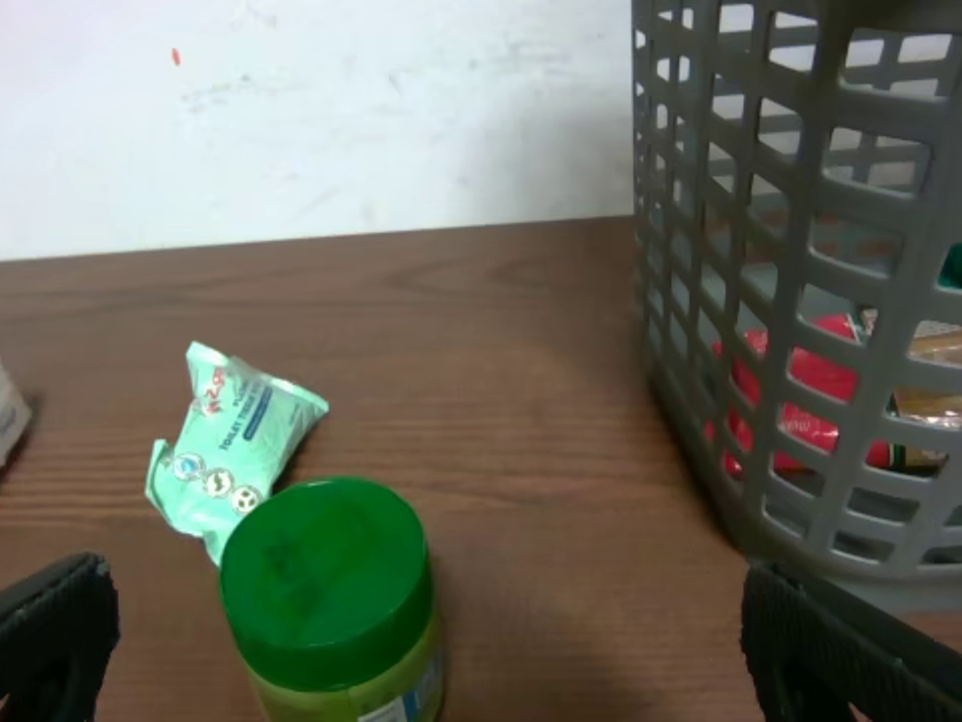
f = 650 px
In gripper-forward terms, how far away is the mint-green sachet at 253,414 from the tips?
approx. 22.0 centimetres
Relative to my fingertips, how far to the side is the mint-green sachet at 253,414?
8.8 centimetres left
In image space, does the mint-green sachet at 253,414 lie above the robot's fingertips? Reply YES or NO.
YES
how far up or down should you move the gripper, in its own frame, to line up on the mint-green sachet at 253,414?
10.0 centimetres down
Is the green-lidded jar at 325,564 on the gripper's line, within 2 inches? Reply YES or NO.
NO
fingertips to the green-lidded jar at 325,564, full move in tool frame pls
3.0 centimetres left, 7.4 centimetres down, 8.4 centimetres forward
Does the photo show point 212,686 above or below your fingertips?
below
